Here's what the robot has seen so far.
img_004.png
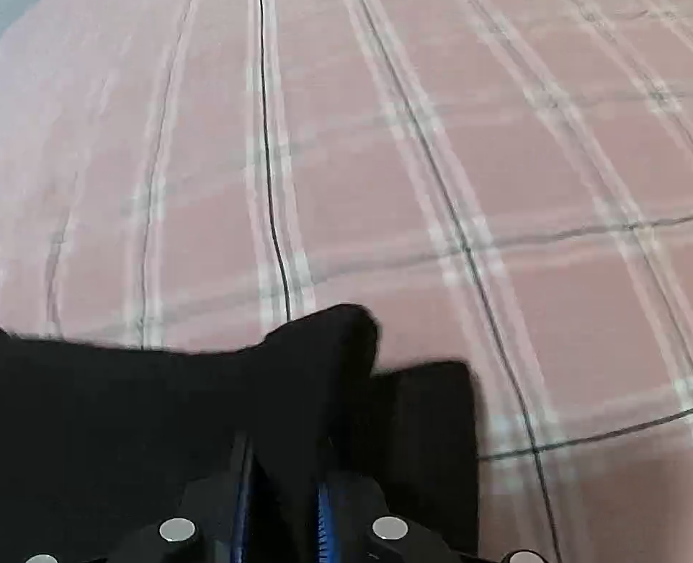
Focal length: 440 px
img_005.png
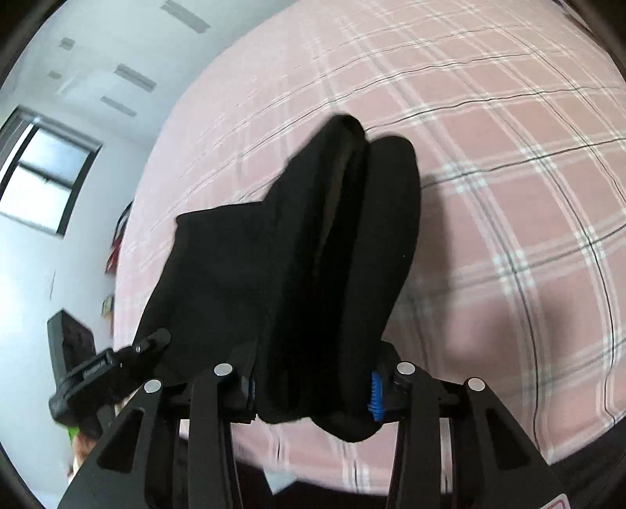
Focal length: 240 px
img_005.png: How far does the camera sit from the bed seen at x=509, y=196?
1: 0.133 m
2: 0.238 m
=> 1: 0.133 m
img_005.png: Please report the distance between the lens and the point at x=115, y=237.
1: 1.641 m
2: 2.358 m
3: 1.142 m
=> 1: 1.641 m
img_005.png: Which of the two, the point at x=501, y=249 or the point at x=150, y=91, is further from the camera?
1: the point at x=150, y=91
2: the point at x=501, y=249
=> 1: the point at x=150, y=91
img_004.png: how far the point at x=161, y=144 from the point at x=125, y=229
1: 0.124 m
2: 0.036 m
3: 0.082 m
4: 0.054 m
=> 3: 0.082 m
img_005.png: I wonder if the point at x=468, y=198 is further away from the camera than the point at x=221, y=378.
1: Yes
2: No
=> 1: Yes
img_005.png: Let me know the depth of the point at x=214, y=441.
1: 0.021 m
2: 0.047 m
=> 2: 0.047 m
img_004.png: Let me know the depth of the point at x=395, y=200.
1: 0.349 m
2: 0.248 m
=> 2: 0.248 m
